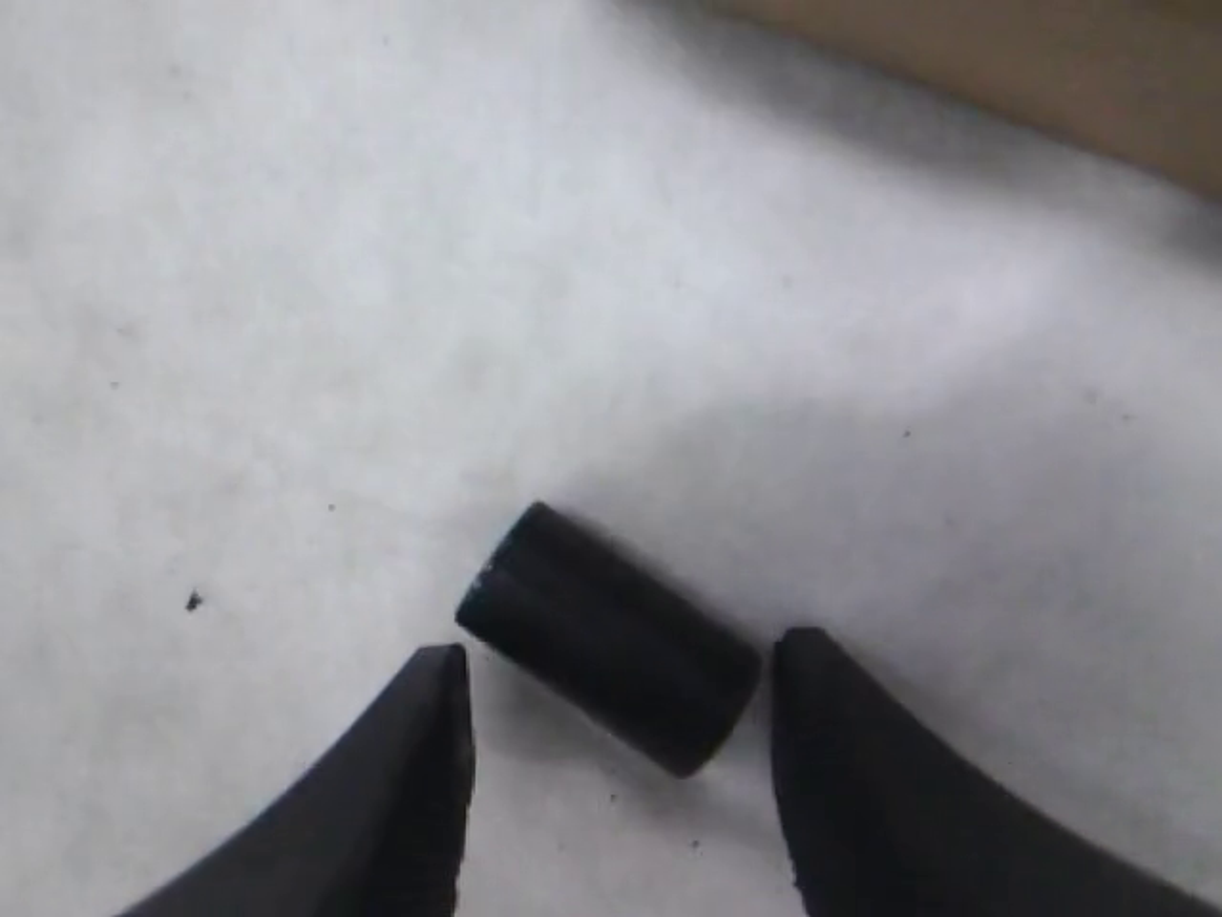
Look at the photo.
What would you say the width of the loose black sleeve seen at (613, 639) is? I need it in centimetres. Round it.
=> ~2 centimetres
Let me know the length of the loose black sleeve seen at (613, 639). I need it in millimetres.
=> ~35 millimetres
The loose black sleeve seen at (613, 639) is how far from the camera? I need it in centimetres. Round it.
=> ~11 centimetres
